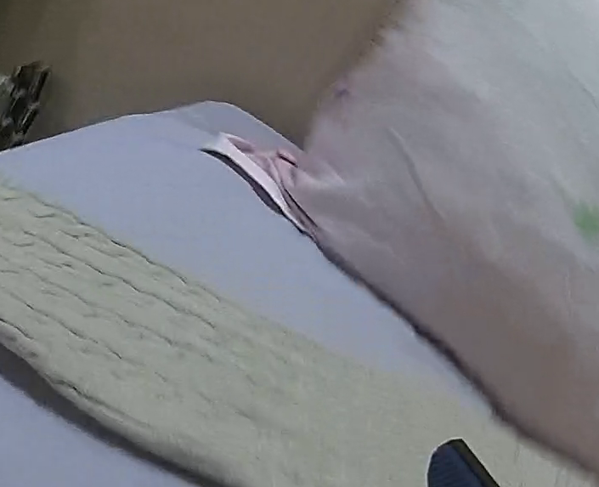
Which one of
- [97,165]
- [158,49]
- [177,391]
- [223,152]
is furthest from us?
[158,49]

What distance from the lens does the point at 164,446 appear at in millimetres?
182

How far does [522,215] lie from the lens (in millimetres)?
372

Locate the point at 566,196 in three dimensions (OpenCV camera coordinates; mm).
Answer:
(208, -41, 369)

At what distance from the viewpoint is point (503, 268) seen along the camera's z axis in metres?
0.375

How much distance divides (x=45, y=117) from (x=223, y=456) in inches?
26.56

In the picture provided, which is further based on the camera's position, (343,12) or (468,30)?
(343,12)

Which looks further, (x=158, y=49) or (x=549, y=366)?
(x=158, y=49)

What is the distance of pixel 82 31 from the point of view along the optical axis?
647mm

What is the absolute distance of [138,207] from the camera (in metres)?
0.311

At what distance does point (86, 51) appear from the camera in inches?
25.76

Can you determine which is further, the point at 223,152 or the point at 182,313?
the point at 223,152

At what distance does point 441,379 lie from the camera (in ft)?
1.233

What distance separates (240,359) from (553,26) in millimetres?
380

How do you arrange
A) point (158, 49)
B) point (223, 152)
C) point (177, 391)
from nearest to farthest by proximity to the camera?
1. point (177, 391)
2. point (223, 152)
3. point (158, 49)

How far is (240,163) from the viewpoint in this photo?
1.433ft

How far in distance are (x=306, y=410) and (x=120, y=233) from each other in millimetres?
140

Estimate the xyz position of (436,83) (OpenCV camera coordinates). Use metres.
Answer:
(0.110, -0.126, 0.389)

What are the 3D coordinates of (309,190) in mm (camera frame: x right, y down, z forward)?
(9, -42, 418)

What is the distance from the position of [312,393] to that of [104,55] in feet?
1.898

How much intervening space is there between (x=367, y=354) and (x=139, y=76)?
498 mm

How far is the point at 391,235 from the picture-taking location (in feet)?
1.297

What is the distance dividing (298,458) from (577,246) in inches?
10.90
